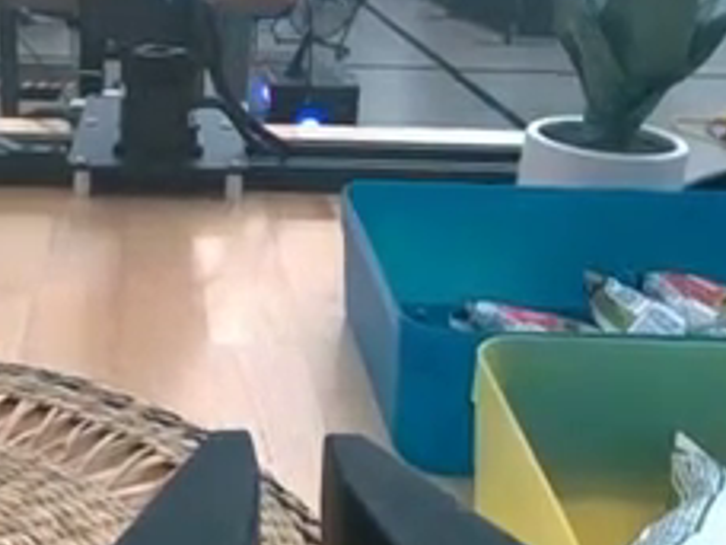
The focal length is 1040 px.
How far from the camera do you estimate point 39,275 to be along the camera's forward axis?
0.578 meters

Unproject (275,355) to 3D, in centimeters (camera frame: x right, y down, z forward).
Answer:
(-4.6, 4.2, 51.7)

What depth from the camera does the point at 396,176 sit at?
2.536 ft

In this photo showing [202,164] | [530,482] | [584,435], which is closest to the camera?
[530,482]

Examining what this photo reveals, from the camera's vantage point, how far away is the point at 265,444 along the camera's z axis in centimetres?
44.0

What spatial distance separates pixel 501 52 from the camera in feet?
17.029

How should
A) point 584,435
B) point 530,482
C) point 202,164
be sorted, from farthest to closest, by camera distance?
1. point 202,164
2. point 584,435
3. point 530,482

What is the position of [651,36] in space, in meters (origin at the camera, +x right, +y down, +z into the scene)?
(0.155, -0.129, 0.604)

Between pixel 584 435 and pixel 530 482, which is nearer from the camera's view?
pixel 530 482

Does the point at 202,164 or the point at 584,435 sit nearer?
the point at 584,435

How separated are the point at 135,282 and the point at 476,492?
26.8cm

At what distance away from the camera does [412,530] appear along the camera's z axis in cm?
8.1

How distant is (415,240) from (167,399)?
175 millimetres

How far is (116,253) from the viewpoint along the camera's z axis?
620 millimetres

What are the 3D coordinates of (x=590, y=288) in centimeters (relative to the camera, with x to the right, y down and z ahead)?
(11.3, 0.9, 54.9)

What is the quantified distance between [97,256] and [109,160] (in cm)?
12.1

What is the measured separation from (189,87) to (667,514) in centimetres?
46.0

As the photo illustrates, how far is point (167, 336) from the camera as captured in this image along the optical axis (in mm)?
526

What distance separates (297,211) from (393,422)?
1.016 feet

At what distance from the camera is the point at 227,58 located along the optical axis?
0.762 m

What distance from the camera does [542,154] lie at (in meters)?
0.642

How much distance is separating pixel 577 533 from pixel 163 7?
438 millimetres
